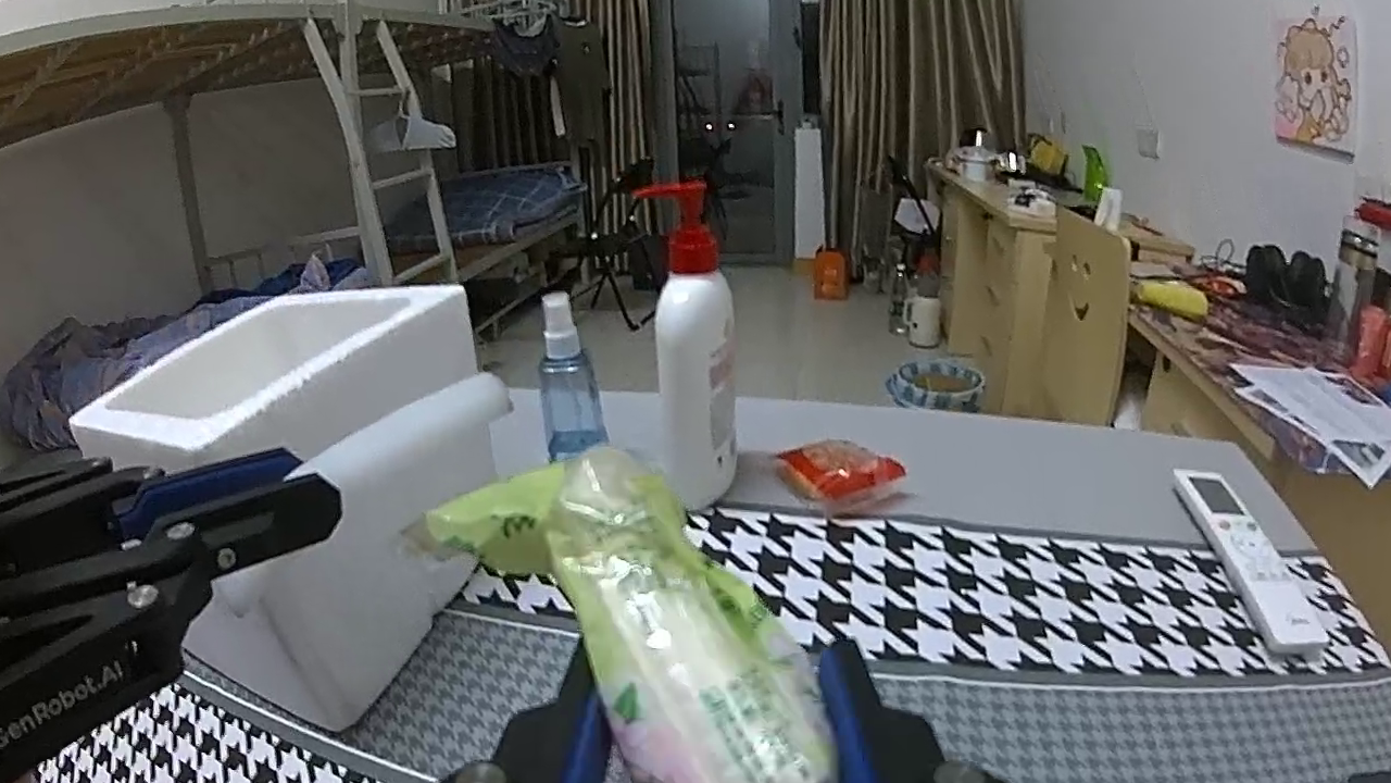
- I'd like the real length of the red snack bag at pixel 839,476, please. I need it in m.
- 0.08 metres
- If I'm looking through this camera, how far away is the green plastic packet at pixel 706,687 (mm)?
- 95 millimetres
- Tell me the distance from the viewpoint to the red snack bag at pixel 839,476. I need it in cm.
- 41 centimetres
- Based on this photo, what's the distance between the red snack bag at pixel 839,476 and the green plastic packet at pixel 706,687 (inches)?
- 13 inches
